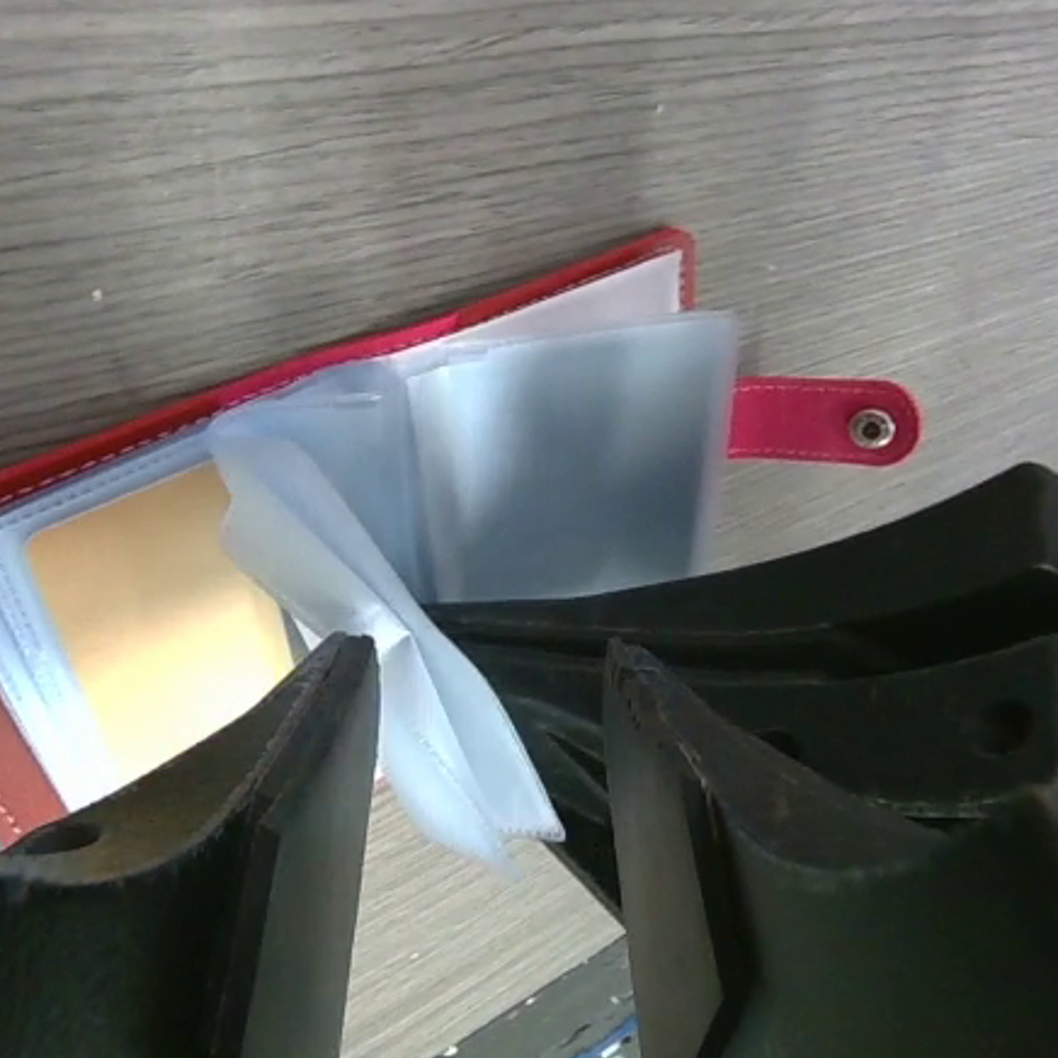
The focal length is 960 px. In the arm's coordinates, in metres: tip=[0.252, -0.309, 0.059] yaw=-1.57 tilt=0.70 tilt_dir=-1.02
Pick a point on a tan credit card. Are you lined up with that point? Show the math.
Tan credit card: at (175, 641)
Spot straight below the gripper: (430, 603)
Error right in the image: about -0.035 m
Error up in the image: about -0.008 m
Image right, in the arm's axes = (cos(yaw), sin(yaw)) = (cos(-1.57), sin(-1.57)) = (0.001, -1.000)
Image up, in the arm's axes = (-sin(yaw), cos(yaw)) = (1.000, 0.001)
Move = error right * image right + error up * image up = -0.035 * (0.001, -1.000) + (-0.008) * (1.000, 0.001) = (-0.008, 0.035) m
Goal = tip + move = (0.252, -0.309) + (-0.008, 0.035) = (0.244, -0.274) m
Distance to move = sqrt((-0.008)^2 + 0.035^2) = 0.036 m
Lined up (within 0.02 m)? 0.036 >= 0.02, so no
